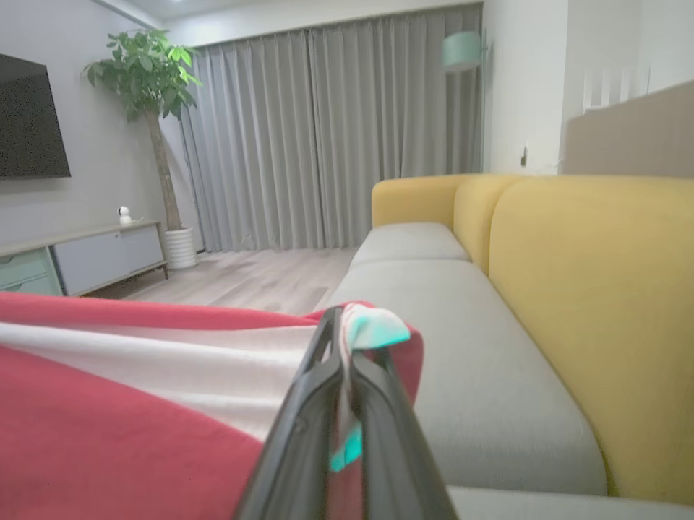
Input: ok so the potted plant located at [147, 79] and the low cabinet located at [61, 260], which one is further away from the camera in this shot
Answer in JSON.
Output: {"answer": "potted plant"}
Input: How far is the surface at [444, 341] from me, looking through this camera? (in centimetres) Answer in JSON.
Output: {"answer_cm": 75}
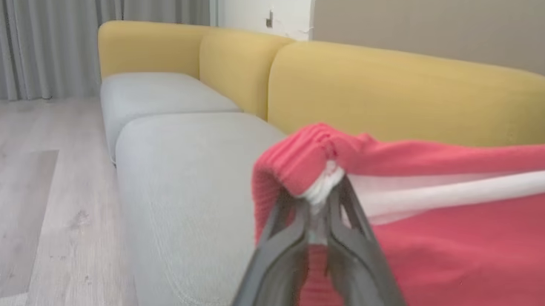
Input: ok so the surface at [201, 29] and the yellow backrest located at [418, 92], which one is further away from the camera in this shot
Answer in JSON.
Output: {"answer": "surface at [201, 29]"}
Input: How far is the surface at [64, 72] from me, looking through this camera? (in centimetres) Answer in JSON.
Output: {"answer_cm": 323}
